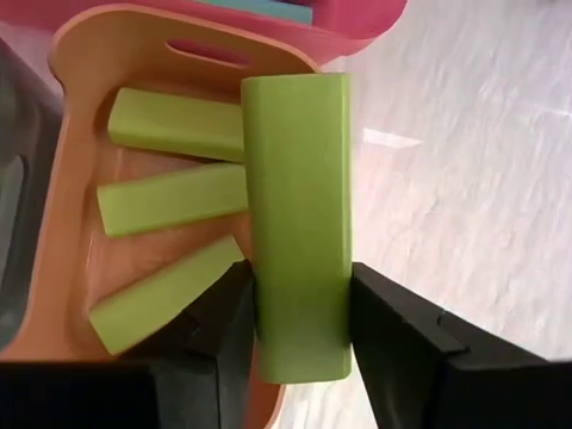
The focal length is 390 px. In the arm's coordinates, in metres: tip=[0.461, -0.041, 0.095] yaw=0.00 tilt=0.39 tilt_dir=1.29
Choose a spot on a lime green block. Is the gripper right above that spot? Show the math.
Lime green block: pixel (294, 215)
Where the gripper would land: (297, 280)
Gap right in the picture: about -0.005 m
Gap up in the picture: about 0.018 m
Picture right, in the arm's axes = (cos(yaw), sin(yaw)) = (cos(0.00), sin(0.00)) = (1.000, 0.000)
Picture up, in the arm's axes = (-sin(yaw), cos(yaw)) = (0.000, 1.000)
Move = gap right * picture right + gap up * picture up = -0.005 * (1.000, 0.000) + 0.018 * (0.000, 1.000) = (-0.005, 0.018) m
New position = tip + move = (0.461, -0.041) + (-0.005, 0.018) = (0.456, -0.023) m
Distance to move = sqrt((-0.005)^2 + 0.018^2) = 0.019 m
Lined up (within 0.02 m)? 0.019 < 0.02, so yes
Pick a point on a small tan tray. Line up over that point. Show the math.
Small tan tray: pixel (69, 179)
Where the gripper would land: (297, 280)
Gap right in the picture: about -0.082 m
Gap up in the picture: about 0.033 m
Picture right, in the arm's axes = (cos(yaw), sin(yaw)) = (cos(0.00), sin(0.00)) = (1.000, 0.000)
Picture up, in the arm's axes = (-sin(yaw), cos(yaw)) = (0.000, 1.000)
Move = gap right * picture right + gap up * picture up = -0.082 * (1.000, 0.000) + 0.033 * (0.000, 1.000) = (-0.082, 0.033) m
New position = tip + move = (0.461, -0.041) + (-0.082, 0.033) = (0.379, -0.008) m
Distance to move = sqrt((-0.082)^2 + 0.033^2) = 0.088 m
Lined up before the move (within 0.02 m)? 0.088 >= 0.02, so no
